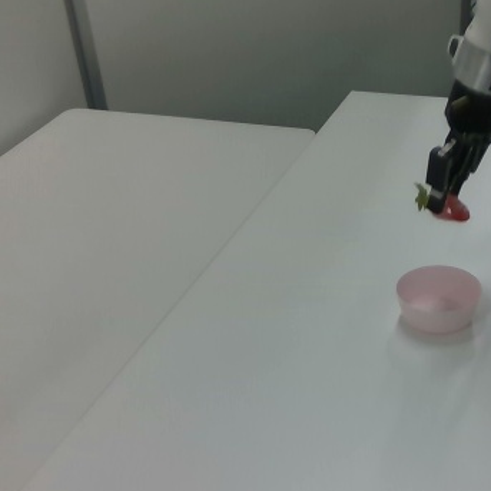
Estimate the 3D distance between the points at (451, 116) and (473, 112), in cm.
3.1
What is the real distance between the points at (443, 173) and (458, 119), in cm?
7.0
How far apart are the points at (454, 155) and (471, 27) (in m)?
0.16
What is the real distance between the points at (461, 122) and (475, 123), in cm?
1.8
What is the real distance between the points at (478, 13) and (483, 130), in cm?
14.1
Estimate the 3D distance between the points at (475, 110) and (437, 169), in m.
0.09
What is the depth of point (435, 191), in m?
1.16
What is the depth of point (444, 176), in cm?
112.0
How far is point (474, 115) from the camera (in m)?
1.08
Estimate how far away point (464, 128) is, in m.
1.10
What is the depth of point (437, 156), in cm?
110.2
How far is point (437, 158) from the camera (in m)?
1.10
